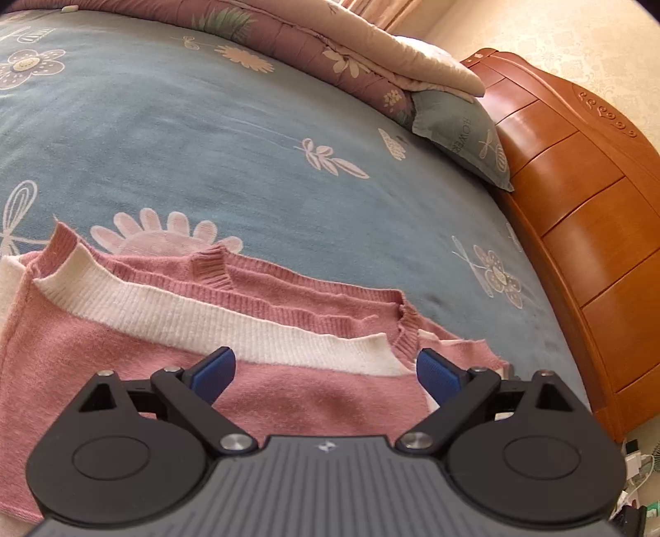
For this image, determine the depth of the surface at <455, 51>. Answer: Approximately 60 inches.
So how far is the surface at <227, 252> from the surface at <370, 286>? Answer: I'd say 6 inches.
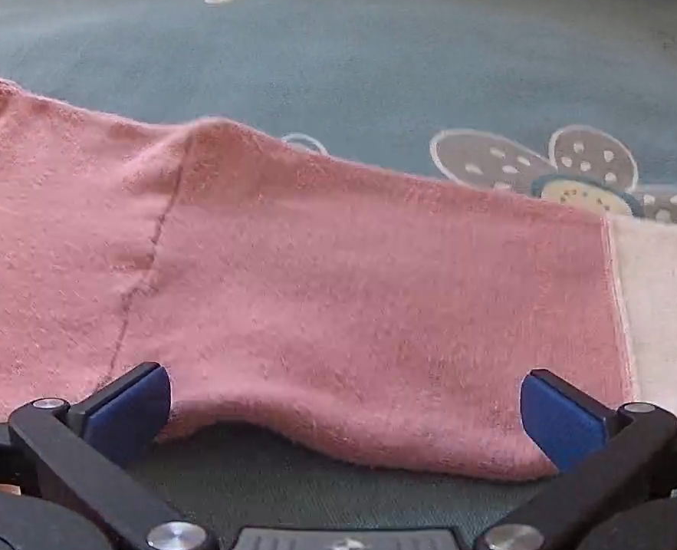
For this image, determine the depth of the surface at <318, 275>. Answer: Approximately 8 inches.
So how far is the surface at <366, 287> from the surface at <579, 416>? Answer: I'd say 4 inches.
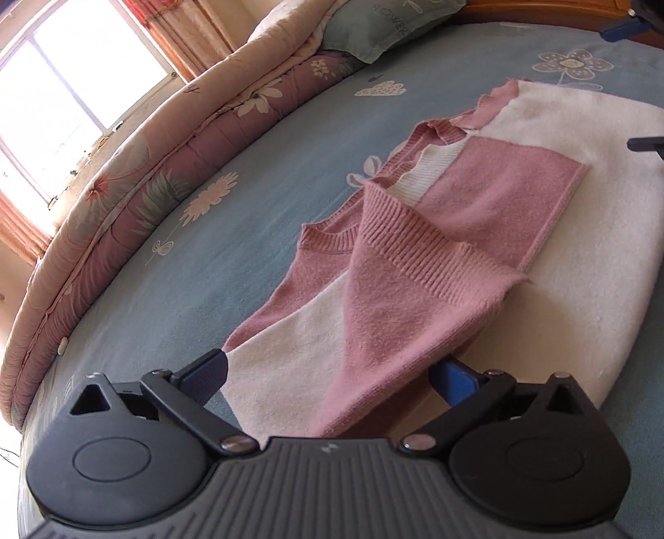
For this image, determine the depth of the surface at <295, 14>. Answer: Approximately 24 inches.
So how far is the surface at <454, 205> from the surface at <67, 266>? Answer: I'd say 35 inches.
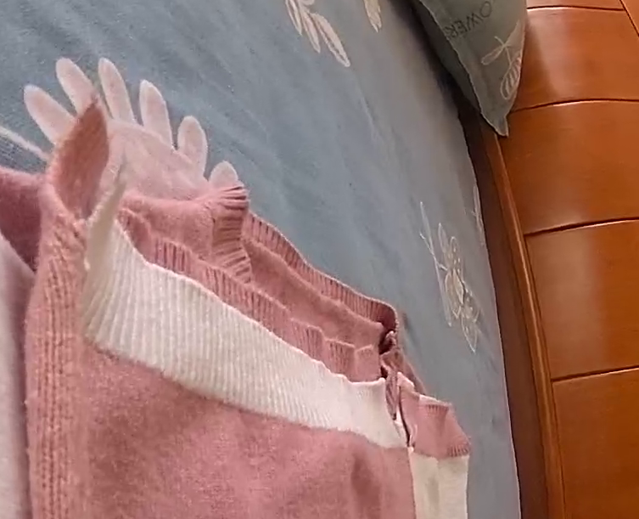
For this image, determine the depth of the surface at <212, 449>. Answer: Approximately 7 inches.
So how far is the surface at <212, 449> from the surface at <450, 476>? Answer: I'd say 13 inches.
